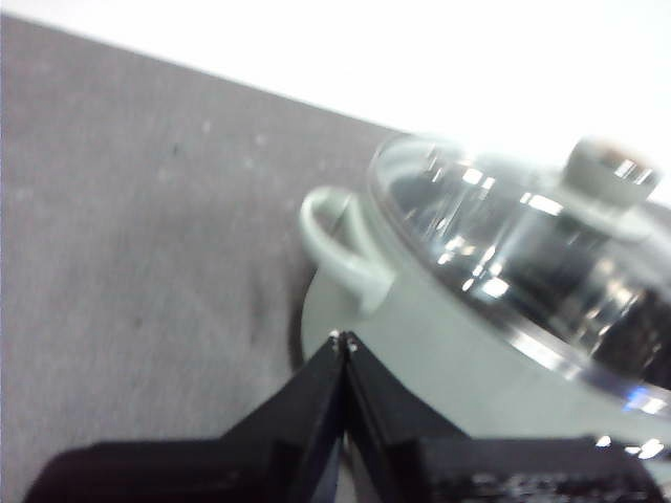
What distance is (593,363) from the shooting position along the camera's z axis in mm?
191

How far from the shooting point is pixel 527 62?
0.78 metres

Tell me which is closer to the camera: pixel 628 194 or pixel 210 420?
pixel 628 194

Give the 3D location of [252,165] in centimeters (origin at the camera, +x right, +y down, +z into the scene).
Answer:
(-10.1, -9.7, 52.9)

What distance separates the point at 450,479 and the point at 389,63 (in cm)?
76.6

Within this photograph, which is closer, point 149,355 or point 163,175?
point 149,355

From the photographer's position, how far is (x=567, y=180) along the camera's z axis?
0.26m

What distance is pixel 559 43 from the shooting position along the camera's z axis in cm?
76.8

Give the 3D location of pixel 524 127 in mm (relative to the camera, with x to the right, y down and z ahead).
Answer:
(322, -222, 851)

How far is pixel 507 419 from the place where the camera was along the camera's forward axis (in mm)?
205

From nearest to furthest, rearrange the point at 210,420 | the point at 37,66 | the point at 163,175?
the point at 210,420 → the point at 163,175 → the point at 37,66

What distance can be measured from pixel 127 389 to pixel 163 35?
0.57m

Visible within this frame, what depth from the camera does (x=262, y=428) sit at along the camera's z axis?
82 mm

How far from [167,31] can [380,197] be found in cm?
57.1

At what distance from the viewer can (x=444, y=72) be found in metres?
0.77

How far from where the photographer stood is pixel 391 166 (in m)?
0.27

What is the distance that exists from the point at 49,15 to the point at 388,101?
0.49 m
